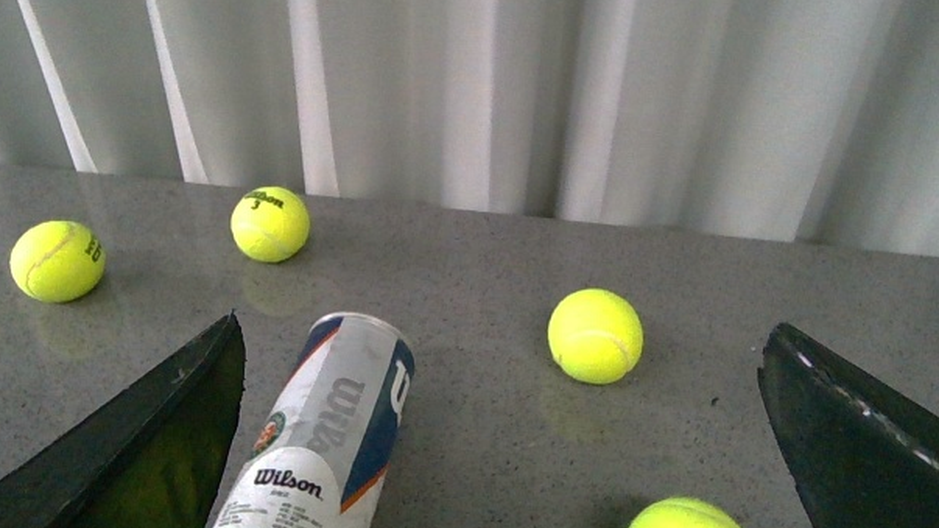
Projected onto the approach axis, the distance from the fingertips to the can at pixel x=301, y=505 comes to 101 mm.
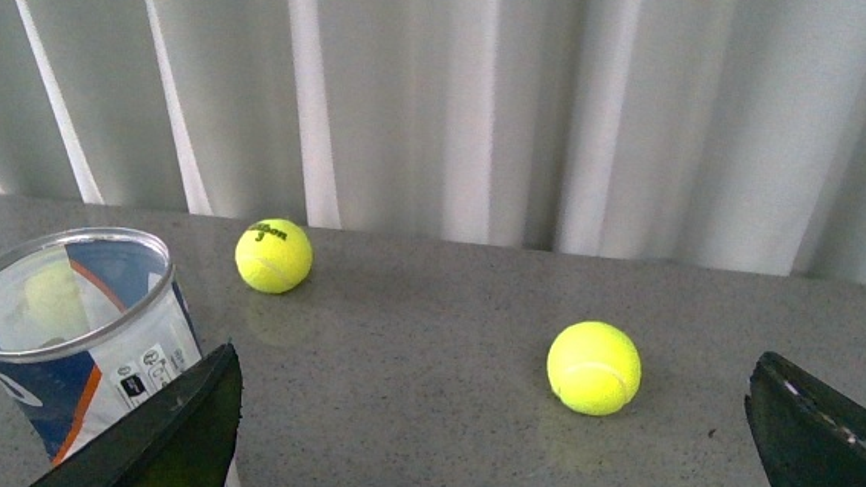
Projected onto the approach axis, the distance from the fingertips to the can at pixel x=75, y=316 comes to 130 mm.
